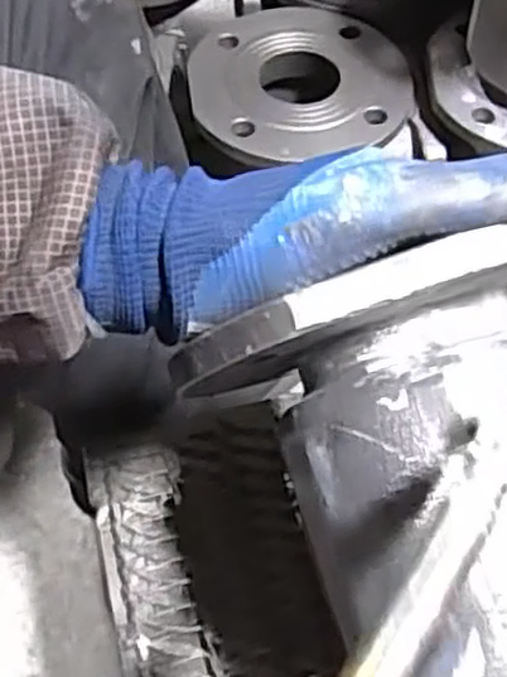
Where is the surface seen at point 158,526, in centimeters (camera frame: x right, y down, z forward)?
(-4.9, 9.7, 48.4)

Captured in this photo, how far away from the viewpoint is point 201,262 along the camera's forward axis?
0.911 ft

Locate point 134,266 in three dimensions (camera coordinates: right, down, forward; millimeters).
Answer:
(-38, -23, 284)

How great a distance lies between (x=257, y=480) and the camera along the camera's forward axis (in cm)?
49.6

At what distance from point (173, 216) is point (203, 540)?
248 mm

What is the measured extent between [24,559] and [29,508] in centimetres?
3.7

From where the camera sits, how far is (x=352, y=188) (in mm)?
264

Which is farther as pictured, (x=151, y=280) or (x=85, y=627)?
(x=85, y=627)

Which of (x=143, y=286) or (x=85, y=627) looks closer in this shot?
(x=143, y=286)

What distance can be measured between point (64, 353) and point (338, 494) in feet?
0.339

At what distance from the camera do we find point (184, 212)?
279 millimetres

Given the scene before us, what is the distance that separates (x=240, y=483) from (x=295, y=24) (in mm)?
407

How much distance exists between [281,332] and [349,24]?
0.507 meters

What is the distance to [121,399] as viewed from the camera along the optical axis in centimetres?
58.2

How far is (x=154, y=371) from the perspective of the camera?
58.3 cm

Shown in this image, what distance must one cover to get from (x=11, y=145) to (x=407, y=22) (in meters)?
0.507

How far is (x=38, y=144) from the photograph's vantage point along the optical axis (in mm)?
272

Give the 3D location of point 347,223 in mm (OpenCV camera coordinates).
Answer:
(28, -35, 261)

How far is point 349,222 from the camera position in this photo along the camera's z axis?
10.28 inches

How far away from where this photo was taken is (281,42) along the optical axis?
2.284 ft
